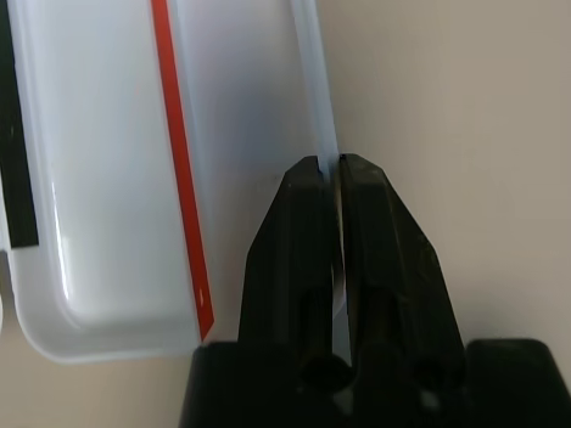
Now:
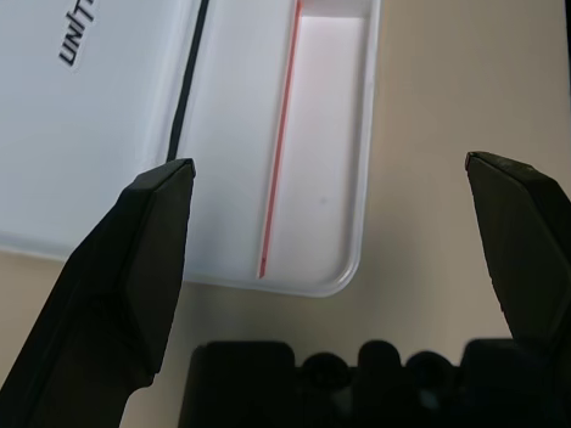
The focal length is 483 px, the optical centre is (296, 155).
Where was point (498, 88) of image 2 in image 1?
out of view
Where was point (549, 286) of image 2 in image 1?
on the gripper
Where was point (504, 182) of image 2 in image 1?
on the gripper
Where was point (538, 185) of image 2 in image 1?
on the gripper
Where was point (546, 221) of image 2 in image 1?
on the gripper
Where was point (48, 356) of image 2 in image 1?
on the gripper
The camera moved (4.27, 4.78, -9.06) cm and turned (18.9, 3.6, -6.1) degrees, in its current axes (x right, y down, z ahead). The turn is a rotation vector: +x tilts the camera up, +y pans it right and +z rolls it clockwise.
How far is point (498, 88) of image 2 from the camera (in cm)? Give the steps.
Same point in image 1: out of view, so can't triangulate
Depth by eye ≈ 22.1 cm
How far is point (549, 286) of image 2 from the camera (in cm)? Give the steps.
Same point in image 1: it moves with the camera, so can't triangulate
Depth by eye ≈ 8.1 cm
